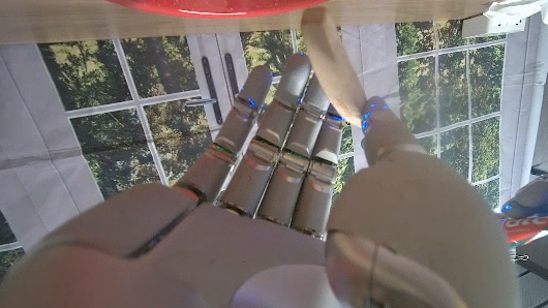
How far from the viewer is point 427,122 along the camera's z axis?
61.0cm

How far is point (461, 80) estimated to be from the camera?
60.8cm

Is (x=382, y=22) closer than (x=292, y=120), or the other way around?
(x=292, y=120)

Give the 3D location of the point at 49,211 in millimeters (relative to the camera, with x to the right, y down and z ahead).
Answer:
(-430, 104, 496)

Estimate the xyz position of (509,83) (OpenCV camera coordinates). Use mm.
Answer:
(717, -200, 633)

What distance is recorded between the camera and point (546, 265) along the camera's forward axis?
131.4 centimetres

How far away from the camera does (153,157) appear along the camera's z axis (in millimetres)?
505

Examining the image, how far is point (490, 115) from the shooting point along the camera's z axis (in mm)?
648

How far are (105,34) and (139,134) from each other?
164 mm

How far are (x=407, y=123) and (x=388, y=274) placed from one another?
2.166 ft

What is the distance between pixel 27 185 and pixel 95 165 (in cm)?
11.3

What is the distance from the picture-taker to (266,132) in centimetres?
11.9

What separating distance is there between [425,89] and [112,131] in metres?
0.736

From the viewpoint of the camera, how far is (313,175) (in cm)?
11.9

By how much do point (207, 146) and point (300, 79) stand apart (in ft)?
1.383

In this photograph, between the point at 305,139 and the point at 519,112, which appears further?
the point at 519,112

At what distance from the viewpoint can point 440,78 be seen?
59.3cm

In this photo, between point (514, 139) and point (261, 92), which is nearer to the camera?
point (261, 92)

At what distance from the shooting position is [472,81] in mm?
615

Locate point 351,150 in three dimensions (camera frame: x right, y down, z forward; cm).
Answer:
(20.2, -0.8, 58.1)

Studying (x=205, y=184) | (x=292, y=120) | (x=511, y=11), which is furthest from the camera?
(x=511, y=11)

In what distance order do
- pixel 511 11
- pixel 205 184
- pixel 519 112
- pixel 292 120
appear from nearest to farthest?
pixel 205 184, pixel 292 120, pixel 511 11, pixel 519 112

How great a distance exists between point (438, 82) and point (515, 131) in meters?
0.354
